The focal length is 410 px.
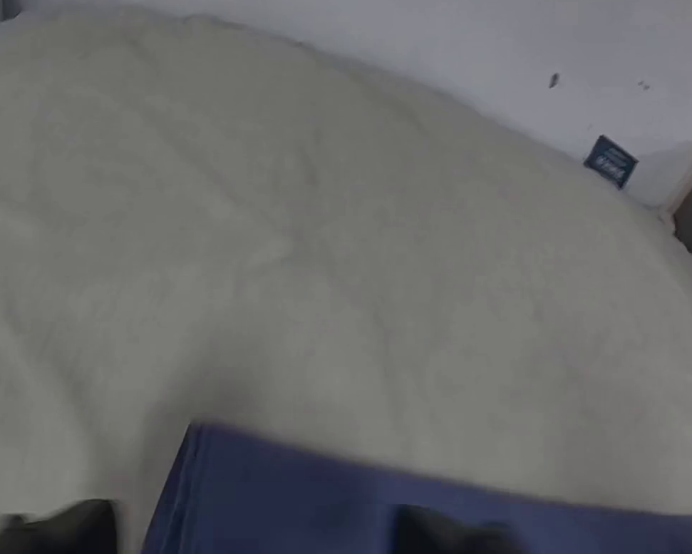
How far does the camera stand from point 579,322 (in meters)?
0.40

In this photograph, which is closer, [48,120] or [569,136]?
[48,120]

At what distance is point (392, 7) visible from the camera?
0.91 m

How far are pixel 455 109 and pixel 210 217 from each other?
2.438 feet

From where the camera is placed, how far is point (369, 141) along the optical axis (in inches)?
20.26

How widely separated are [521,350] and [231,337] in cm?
24.0

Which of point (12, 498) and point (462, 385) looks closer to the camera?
point (12, 498)

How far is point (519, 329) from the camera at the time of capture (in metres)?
0.35

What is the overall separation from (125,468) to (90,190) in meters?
0.23

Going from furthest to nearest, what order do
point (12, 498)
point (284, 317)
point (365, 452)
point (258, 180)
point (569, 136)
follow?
1. point (569, 136)
2. point (258, 180)
3. point (284, 317)
4. point (365, 452)
5. point (12, 498)

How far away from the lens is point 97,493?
0.14m

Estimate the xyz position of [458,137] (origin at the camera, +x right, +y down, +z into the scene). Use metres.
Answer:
(0.207, -0.249, 0.693)

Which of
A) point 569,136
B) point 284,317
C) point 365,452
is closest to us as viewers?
point 365,452

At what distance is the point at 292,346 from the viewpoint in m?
0.24

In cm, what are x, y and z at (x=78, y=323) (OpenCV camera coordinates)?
(-15.3, 2.4, 19.7)

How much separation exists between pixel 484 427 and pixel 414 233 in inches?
7.58

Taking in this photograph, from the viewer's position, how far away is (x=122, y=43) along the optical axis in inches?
22.28

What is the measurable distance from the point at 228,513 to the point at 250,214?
0.738ft

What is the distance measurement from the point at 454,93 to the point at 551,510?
1.06 meters

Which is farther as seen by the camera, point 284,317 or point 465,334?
point 465,334

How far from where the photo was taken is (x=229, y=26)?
84.6 centimetres

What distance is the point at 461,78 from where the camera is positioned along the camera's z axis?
102.2cm

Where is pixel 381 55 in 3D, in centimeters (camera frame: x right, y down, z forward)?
(11.8, -59.0, 99.7)
